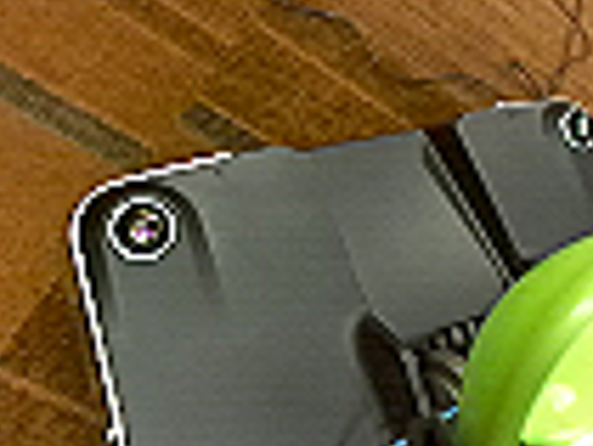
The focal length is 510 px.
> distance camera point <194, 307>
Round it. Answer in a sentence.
Along the camera's viewing axis, point <194, 307> is 46 cm out.
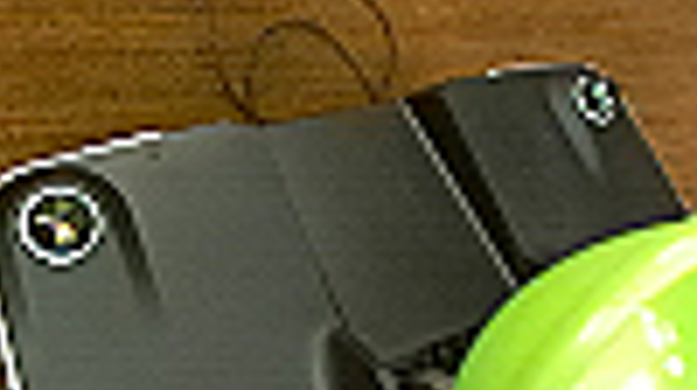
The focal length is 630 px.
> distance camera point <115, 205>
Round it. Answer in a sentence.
Along the camera's viewing axis, point <115, 205> is 46 cm out.
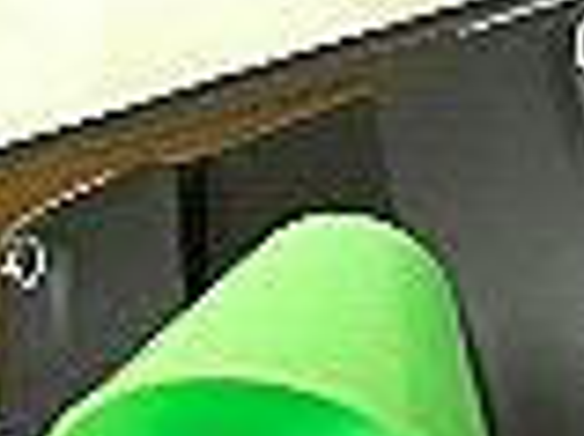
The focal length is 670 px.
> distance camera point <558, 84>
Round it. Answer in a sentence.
Along the camera's viewing axis, point <558, 84> is 42 cm out.
